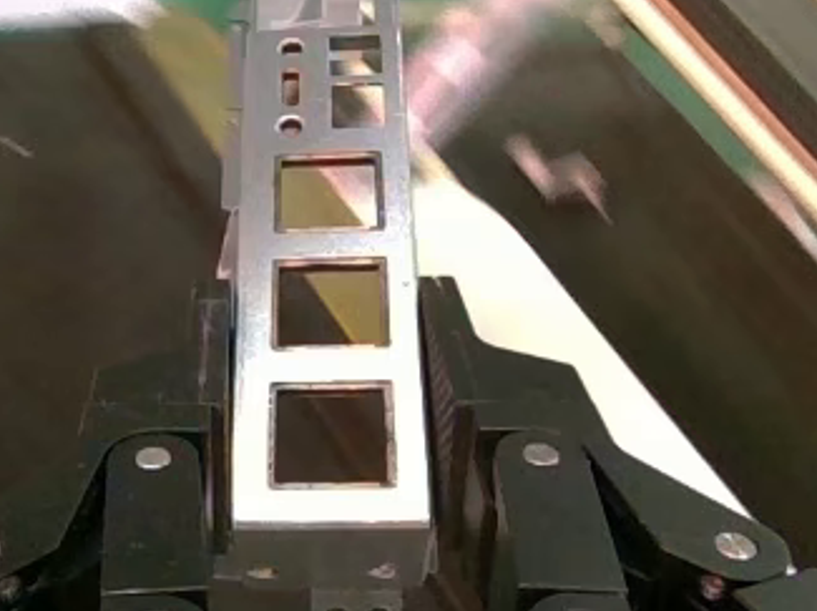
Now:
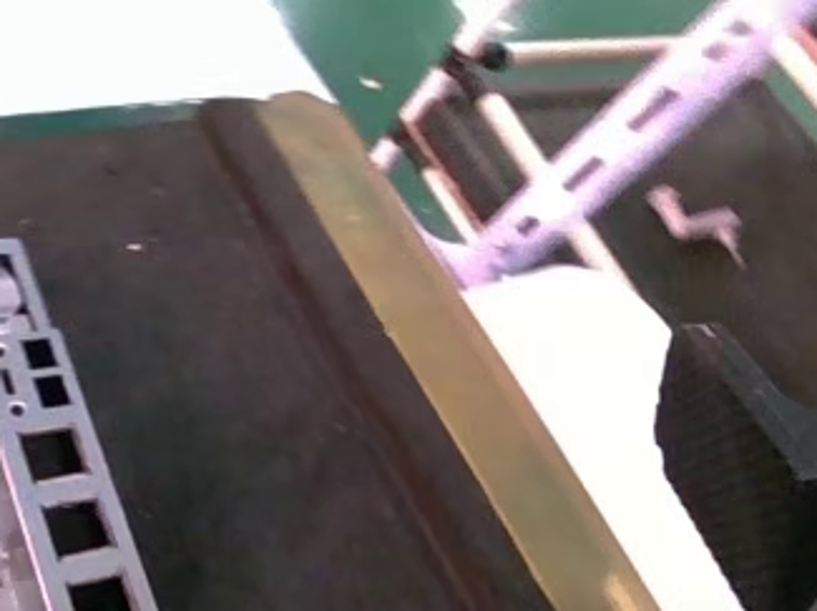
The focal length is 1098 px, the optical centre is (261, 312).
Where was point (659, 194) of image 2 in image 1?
[518, 142]
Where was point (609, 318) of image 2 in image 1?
[478, 224]
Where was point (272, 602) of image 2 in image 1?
hidden
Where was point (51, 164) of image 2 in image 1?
out of view
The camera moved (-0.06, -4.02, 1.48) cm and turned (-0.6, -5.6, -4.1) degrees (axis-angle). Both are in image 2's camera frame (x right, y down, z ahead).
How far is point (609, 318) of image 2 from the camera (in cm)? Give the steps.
In image 1: (478, 224)
Lens distortion: small
Without the rotation = (478, 224) rotated by (0.6, 5.6, 4.1) degrees = (599, 230)
Shift in y = 230 - 318 = -88 px
Pixels from centre = 230 - 312 = -82 px
Depth = (focal length * move down - pixels from centre * move ahead) / shift = (1098 * (-4.02) - (-82) * 1.48) / (-88) = (-4413.96 - (-121.36)) / (-88) = -4292.6 / (-88) = 48.8 cm
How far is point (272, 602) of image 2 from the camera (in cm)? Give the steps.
In image 1: hidden, so can't triangulate
Depth by eye: about 29.8 cm
